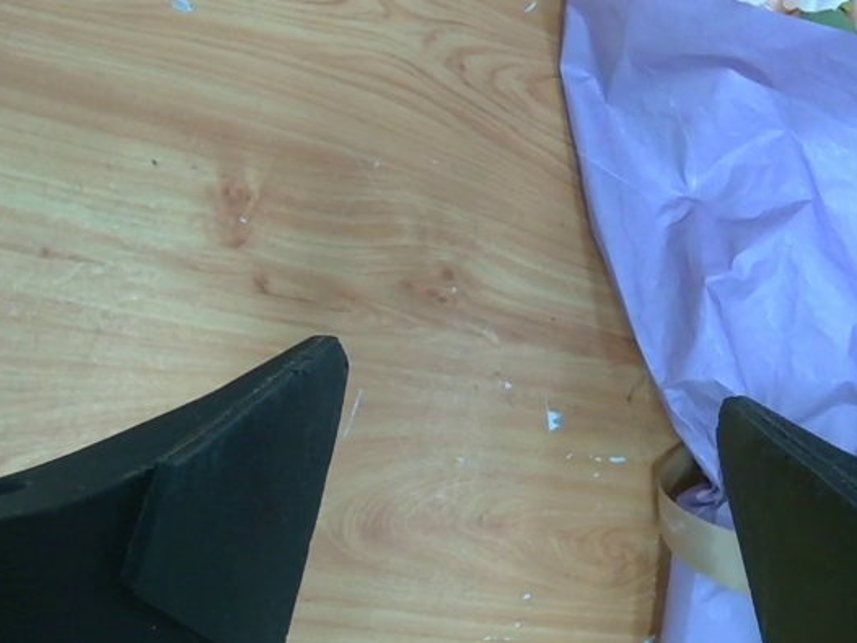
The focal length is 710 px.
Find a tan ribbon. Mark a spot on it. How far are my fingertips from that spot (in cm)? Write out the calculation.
Where the fingertips would meet: at (520, 407), depth ≈ 14.9 cm
Tan ribbon: at (701, 541), depth ≈ 32.0 cm
Ahead = object depth − fingertip depth = 32.0 − 14.9 = 17.1 cm
Right of the fingertips ≈ 8.2 cm
Down from the fingertips ≈ 8.3 cm
Distance = √(ahead² + right² + down²) = √(17.1² + 8.2² + 8.3²) = 20.7 cm
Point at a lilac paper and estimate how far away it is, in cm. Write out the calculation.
Position in the image: (839, 181)
Edge pixels: (690, 448), (854, 35)
Size in the image = √((854 − 690)² + (448 − 35)²) = 444 px
Physical size ≈ 18.6 cm
Distance from the camera = focal length × physical size / size in the image = 710 × 18.6 / 444 = 29.7 cm
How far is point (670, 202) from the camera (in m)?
0.328
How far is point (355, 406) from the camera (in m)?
0.301
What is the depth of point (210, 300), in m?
0.278
